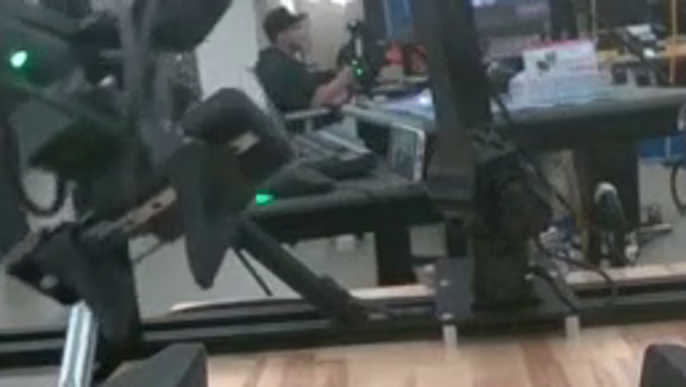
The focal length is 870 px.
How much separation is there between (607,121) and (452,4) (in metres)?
0.619

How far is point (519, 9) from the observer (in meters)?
1.187

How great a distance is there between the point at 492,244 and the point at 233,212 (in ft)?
1.106

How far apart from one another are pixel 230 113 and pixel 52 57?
0.129 metres

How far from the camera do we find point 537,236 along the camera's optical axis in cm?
76.7

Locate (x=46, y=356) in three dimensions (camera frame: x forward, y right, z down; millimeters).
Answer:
(834, -287, 158)

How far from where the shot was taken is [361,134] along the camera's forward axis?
1.498 meters

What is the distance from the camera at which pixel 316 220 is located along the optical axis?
3.915 feet

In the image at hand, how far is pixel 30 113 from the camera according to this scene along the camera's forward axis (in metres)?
0.495

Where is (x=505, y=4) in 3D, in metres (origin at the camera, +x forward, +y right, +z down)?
(1.210, 0.225, -0.261)

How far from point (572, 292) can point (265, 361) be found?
291mm

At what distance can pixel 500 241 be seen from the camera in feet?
2.544

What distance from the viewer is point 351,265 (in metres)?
1.207

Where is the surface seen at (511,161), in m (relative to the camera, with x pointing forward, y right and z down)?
(0.746, 0.144, -0.027)

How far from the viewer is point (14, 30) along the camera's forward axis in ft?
1.710

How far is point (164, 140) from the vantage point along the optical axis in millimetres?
516

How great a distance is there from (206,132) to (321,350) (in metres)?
0.354

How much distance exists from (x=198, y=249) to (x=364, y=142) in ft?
3.258
